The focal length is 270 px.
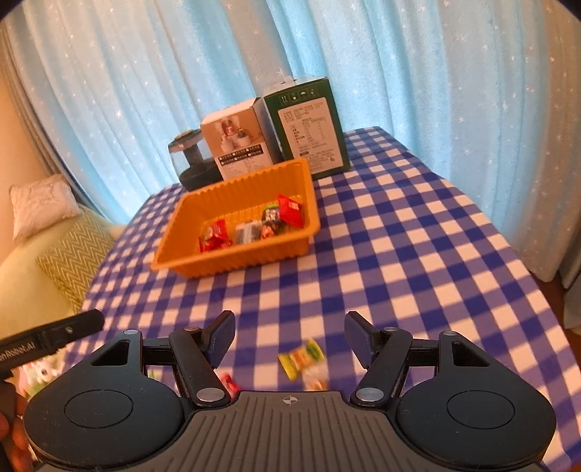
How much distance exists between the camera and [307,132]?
0.494m

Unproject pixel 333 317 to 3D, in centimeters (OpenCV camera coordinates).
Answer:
(5.2, 7.9, 31.4)

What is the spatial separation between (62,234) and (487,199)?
189.4cm

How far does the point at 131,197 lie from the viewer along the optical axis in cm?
124.1

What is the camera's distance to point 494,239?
0.306 metres

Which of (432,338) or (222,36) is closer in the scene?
(432,338)

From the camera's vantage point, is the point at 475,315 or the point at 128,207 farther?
the point at 128,207

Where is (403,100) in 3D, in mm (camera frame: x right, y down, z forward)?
(351, -469, 698)

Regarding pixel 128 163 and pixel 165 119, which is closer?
pixel 165 119

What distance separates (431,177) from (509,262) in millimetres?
232

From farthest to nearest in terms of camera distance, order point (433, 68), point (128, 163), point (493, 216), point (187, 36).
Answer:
point (128, 163) → point (493, 216) → point (187, 36) → point (433, 68)

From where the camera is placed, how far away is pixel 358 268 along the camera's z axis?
35.7 cm

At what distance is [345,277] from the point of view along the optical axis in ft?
1.159

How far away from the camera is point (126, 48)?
658 mm

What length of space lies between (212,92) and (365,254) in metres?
0.777

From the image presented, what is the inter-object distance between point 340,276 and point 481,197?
779mm

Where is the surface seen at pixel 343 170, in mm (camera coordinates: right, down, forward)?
(113, -171, 550)

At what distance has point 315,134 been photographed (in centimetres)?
49.9

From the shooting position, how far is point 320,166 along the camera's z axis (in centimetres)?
54.4

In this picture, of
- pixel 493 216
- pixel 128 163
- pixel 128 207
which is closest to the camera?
pixel 493 216

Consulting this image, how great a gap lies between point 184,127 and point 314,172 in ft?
2.061

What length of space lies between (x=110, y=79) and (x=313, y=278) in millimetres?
1122

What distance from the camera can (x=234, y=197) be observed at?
0.530 metres
